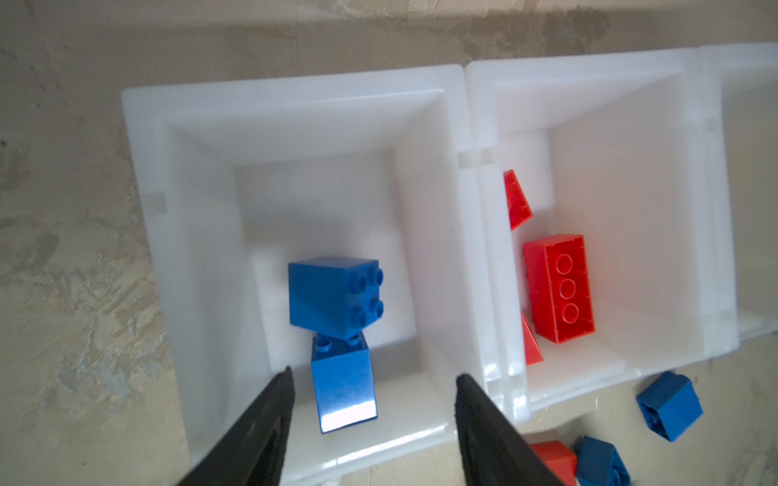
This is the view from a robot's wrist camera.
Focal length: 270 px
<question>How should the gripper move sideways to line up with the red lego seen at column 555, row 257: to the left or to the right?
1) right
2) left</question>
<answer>1)</answer>
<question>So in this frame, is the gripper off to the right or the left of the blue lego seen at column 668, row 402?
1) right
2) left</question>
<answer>2)</answer>
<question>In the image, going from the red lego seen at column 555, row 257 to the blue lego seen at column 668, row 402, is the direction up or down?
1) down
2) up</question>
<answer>1)</answer>
